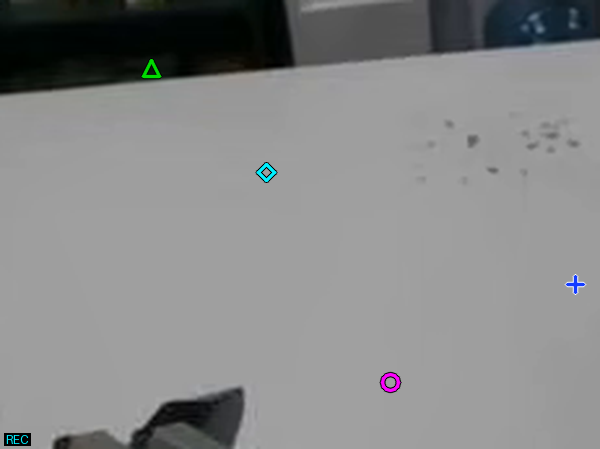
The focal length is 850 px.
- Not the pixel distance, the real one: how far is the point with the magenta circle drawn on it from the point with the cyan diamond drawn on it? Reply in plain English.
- The distance is about 22.2 cm.
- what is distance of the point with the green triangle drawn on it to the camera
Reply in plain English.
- 215.7 cm, roughly.
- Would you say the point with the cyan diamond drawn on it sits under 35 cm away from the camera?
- No.
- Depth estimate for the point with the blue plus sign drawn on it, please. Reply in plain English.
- That's 44.8 cm.
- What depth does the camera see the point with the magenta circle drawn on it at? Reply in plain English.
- About 41.2 cm from the camera.
